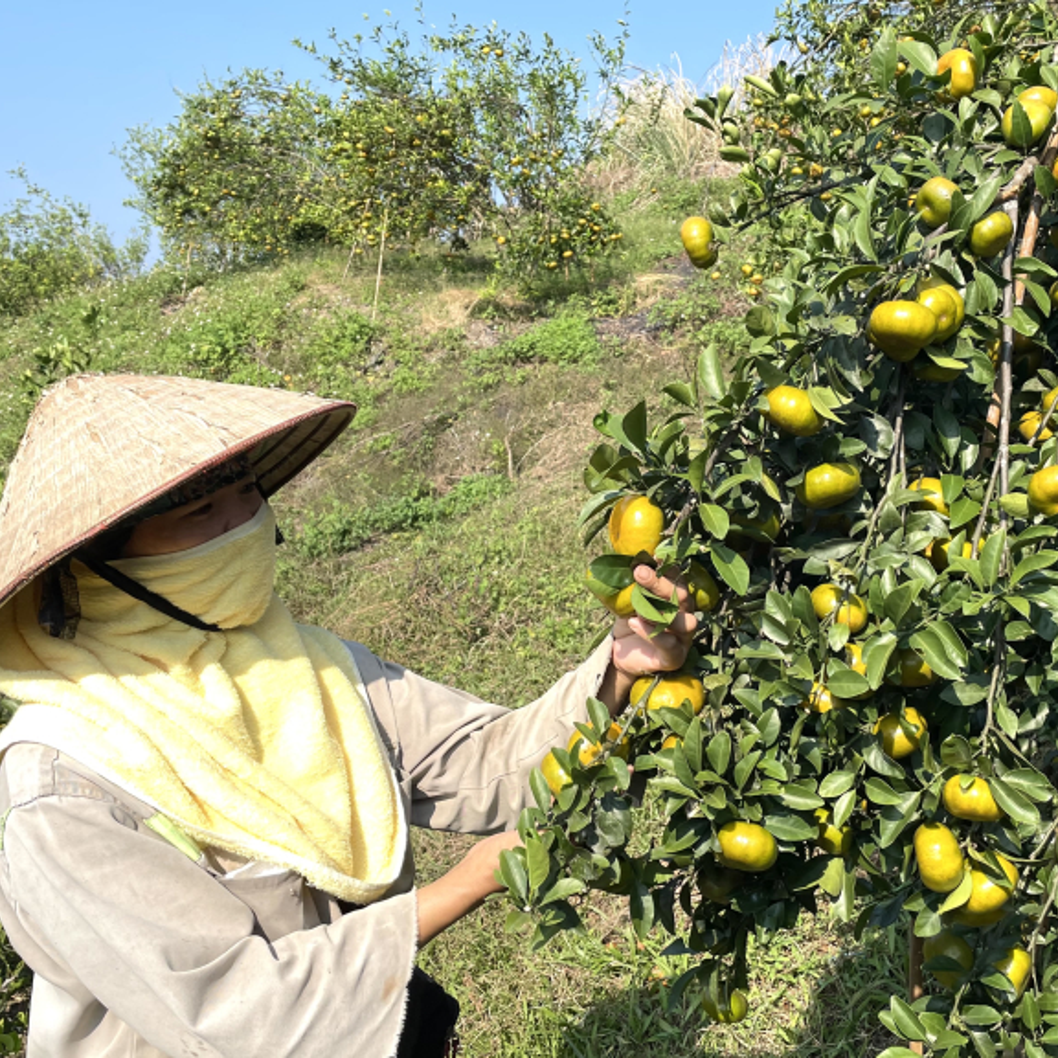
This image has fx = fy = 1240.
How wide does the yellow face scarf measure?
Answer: 0.31 metres.
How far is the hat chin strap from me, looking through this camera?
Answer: 1.24 metres.
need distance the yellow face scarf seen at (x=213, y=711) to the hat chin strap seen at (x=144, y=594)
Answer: 0.14 metres.
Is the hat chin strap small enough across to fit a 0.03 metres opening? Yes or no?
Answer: Yes.
